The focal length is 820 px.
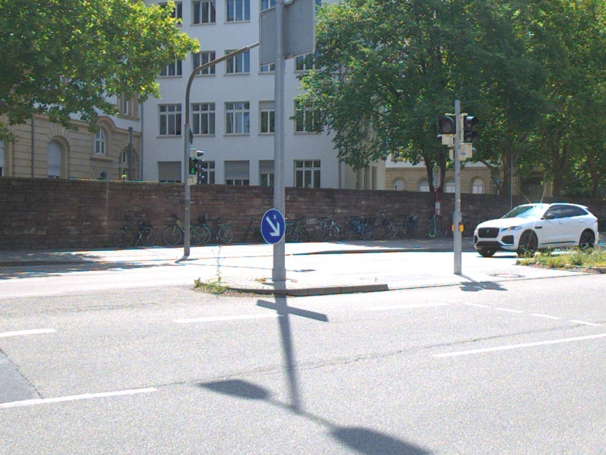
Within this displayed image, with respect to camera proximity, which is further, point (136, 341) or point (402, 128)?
point (402, 128)

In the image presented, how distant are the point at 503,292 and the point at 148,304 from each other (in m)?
6.11

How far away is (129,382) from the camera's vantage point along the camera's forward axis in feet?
23.2

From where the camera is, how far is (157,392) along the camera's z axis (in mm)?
6811

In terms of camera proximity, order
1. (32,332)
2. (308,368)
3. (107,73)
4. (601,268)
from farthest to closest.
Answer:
1. (107,73)
2. (601,268)
3. (32,332)
4. (308,368)

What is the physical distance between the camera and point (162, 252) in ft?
96.5

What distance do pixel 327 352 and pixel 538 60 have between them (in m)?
37.5

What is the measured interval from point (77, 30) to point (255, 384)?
64.0ft

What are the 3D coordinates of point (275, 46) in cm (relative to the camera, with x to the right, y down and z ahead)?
(-49, -307, 1473)

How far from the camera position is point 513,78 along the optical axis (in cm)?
3853

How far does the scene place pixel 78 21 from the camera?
78.6 ft

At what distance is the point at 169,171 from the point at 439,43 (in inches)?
860

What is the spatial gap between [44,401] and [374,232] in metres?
32.8

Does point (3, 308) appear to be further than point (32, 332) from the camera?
Yes

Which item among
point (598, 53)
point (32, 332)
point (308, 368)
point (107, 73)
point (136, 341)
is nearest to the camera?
point (308, 368)

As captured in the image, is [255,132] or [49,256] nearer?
[49,256]

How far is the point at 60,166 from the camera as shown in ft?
153

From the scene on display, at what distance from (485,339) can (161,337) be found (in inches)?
145

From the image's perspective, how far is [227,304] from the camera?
12.2 metres

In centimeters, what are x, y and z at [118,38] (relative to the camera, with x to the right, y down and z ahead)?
(-570, -556, 2579)

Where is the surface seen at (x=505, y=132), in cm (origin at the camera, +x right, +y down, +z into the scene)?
(1136, -507, 4562)

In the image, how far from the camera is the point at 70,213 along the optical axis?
29.1 meters

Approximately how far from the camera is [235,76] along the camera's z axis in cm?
5171
